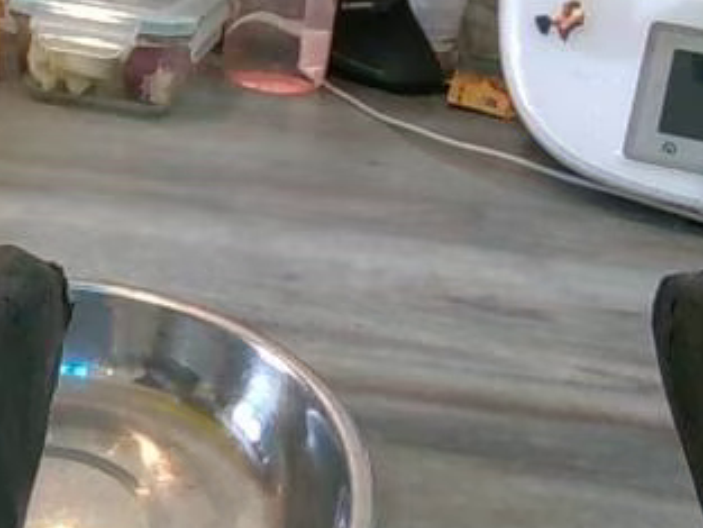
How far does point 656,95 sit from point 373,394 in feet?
0.932

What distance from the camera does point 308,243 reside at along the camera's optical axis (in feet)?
1.306

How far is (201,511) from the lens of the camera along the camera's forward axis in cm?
22.3

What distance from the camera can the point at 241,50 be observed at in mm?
608

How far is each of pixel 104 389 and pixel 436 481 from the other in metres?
0.098

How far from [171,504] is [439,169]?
331 mm

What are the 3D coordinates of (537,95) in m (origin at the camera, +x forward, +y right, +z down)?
(0.499, 0.100, -0.091)

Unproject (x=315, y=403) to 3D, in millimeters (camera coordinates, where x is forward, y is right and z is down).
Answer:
(238, -10, 36)

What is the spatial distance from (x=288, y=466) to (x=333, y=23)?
1.487ft

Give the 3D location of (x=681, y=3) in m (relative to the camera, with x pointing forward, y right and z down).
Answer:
(0.514, 0.181, -0.144)

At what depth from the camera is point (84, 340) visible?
0.258 metres

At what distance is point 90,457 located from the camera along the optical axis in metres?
0.234

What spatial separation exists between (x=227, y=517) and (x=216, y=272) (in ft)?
0.496

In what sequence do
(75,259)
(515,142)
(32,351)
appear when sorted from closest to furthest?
(32,351)
(75,259)
(515,142)

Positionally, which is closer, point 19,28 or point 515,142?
point 19,28

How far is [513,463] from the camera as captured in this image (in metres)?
0.278

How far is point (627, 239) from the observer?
1.550 ft

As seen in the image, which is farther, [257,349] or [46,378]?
[257,349]

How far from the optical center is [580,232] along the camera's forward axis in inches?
18.41

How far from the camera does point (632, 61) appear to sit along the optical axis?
19.79 inches

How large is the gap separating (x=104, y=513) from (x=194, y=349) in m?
0.055

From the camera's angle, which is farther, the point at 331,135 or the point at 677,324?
the point at 331,135

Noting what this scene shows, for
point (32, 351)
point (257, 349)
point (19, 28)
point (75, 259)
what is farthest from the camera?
point (19, 28)
